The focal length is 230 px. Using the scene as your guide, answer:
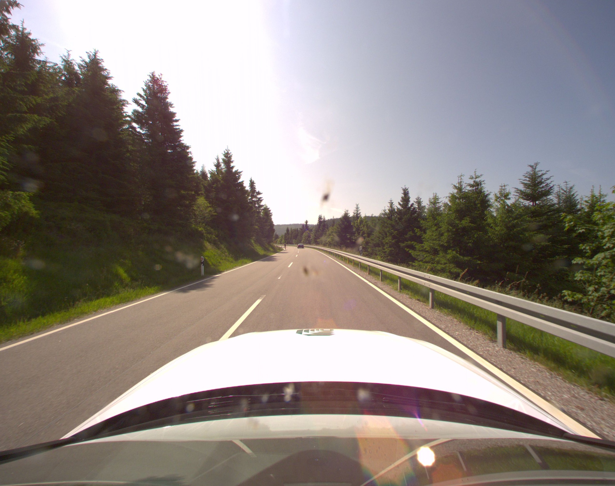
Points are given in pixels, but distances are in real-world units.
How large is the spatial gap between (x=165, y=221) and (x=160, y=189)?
2.32 meters

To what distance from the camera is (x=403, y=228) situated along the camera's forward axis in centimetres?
2608

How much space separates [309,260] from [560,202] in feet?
60.0

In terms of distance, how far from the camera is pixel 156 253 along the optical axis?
12.9 metres

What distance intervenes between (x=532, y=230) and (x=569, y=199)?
5.17m

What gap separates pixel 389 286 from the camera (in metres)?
8.13

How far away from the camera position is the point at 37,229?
8.48 meters

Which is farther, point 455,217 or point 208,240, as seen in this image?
point 208,240

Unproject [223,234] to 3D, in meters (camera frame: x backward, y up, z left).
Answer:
(-26.89, 0.81, 10.35)

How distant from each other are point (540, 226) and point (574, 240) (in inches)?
131

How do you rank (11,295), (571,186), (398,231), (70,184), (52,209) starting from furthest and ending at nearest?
1. (398,231)
2. (571,186)
3. (70,184)
4. (52,209)
5. (11,295)

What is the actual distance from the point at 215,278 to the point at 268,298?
19.3 ft

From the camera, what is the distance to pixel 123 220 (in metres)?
13.6

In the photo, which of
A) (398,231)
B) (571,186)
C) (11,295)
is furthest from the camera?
(398,231)

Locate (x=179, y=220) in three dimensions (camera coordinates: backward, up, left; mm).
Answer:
(-21201, 1884, 12232)

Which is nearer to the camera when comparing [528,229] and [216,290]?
[216,290]

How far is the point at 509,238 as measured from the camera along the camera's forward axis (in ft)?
46.8

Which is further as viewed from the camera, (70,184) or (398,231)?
(398,231)

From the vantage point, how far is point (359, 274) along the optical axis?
435 inches

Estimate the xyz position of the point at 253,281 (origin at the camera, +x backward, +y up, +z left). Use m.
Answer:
(-9.72, -1.65, 2.47)

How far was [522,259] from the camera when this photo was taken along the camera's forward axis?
14.5 meters

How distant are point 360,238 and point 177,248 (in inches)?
1474

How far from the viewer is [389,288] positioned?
24.9 feet
